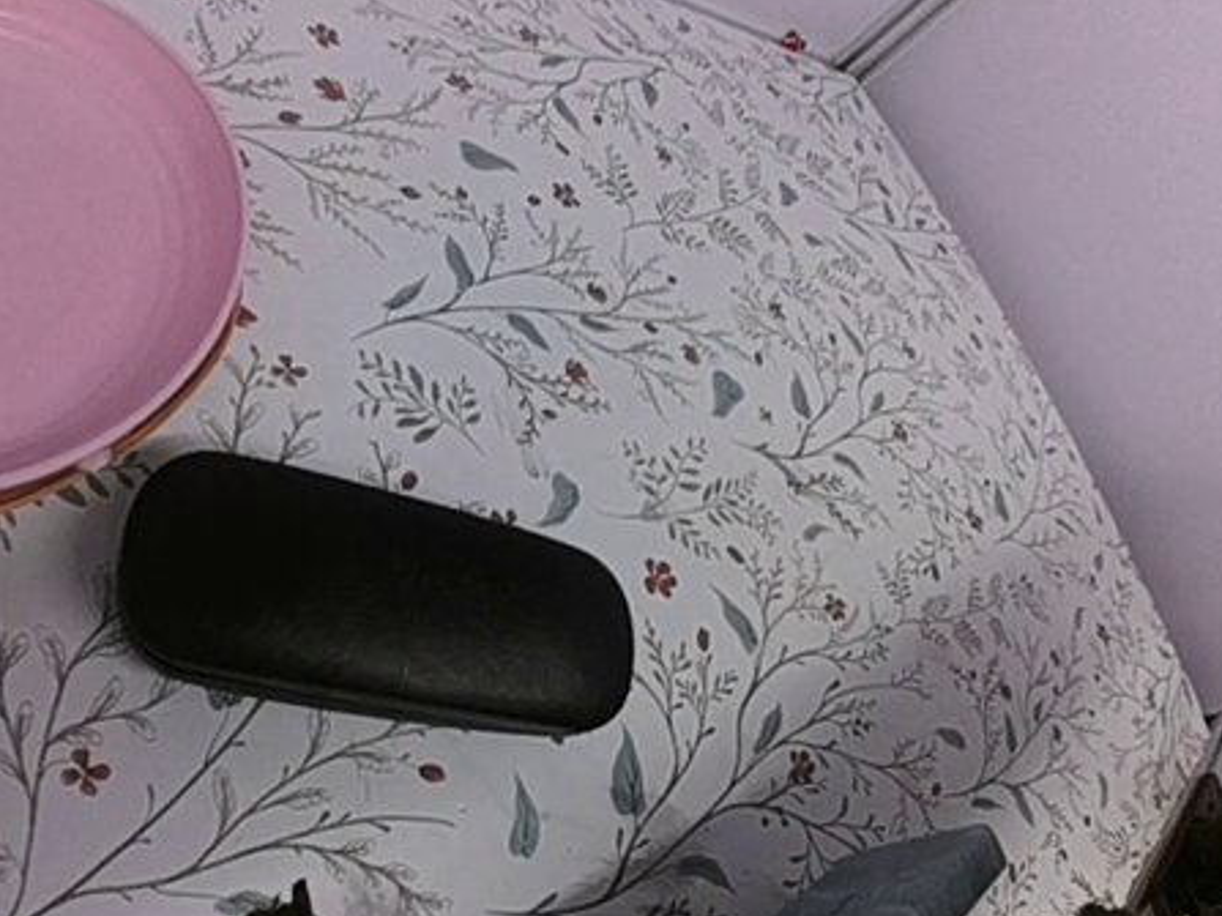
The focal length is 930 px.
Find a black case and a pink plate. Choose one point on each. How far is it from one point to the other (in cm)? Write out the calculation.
Black case: pixel (285, 583), depth ≈ 22.4 cm
Pink plate: pixel (34, 192), depth ≈ 22.8 cm
Difference in the image plane ≈ 15.2 cm
Depth difference = 22.8 - 22.4 = 0.4 cm
Total distance = √(difference in the image plane² + depth difference²) = √(15.2² + 0.4²) = 15.2 cm
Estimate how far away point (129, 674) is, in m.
0.213
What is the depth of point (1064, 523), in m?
0.661
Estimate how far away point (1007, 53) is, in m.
0.792
